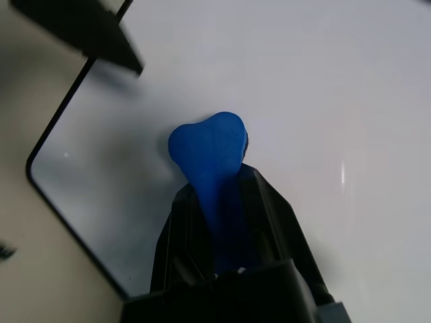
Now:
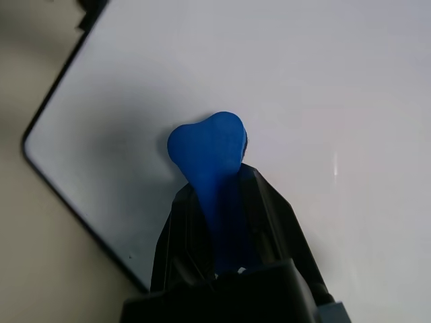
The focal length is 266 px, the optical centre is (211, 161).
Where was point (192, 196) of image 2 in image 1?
on the gripper
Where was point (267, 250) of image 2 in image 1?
on the gripper
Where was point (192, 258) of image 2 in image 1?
on the gripper
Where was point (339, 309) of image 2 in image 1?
on the gripper
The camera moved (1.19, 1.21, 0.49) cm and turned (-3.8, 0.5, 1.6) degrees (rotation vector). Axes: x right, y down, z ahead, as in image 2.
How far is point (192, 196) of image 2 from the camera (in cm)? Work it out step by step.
In image 1: it moves with the camera, so can't triangulate
Estimated depth: about 11.7 cm
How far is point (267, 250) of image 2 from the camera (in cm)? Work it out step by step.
In image 1: it moves with the camera, so can't triangulate
Estimated depth: about 7.8 cm
